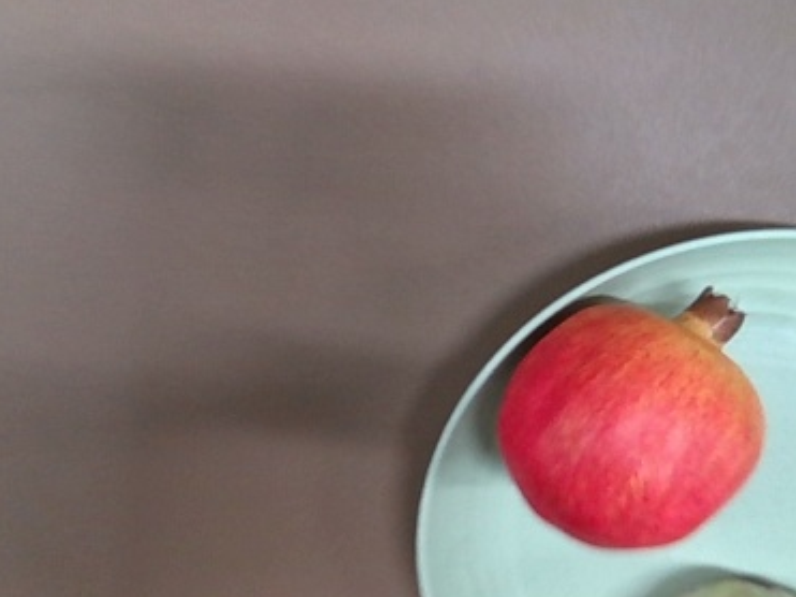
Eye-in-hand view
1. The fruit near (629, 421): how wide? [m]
about 0.078 m
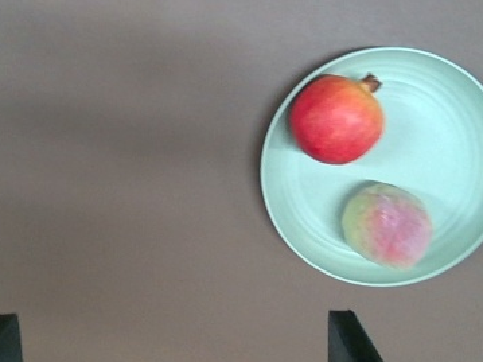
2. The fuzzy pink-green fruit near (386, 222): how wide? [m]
about 0.076 m
